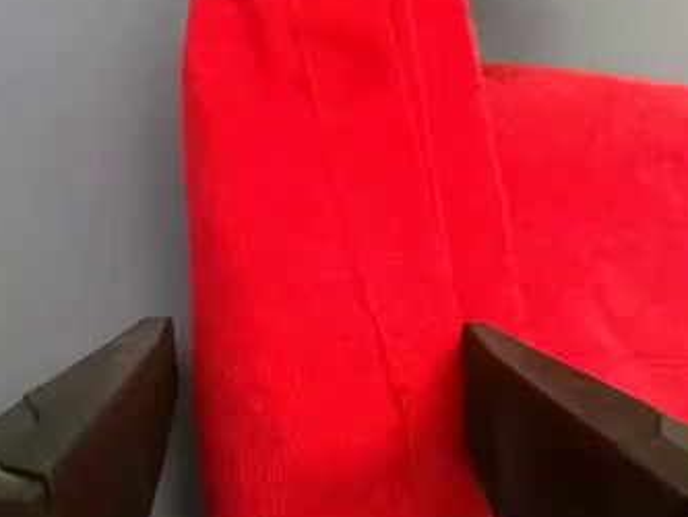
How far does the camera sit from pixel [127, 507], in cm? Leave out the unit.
7.9

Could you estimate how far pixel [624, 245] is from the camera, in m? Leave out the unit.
0.157

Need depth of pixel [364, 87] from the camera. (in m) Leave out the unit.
0.109

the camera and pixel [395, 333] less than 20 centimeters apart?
Yes.

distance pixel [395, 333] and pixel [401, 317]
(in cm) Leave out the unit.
0.3

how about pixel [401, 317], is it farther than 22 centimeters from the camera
No.

